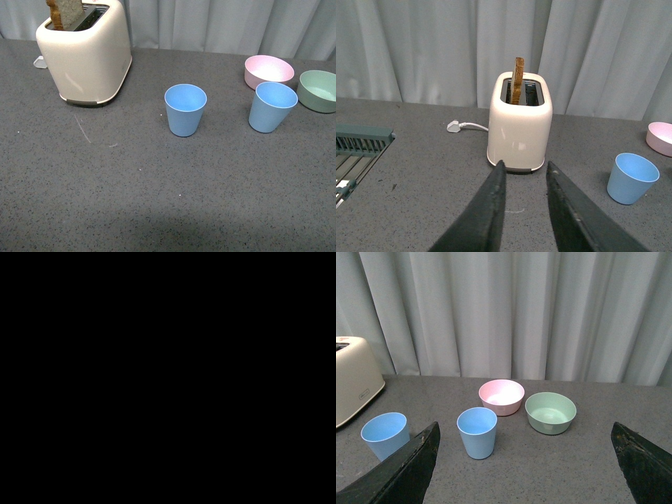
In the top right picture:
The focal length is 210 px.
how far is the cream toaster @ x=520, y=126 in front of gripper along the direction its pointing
10.8 inches
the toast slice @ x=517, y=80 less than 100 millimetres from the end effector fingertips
no
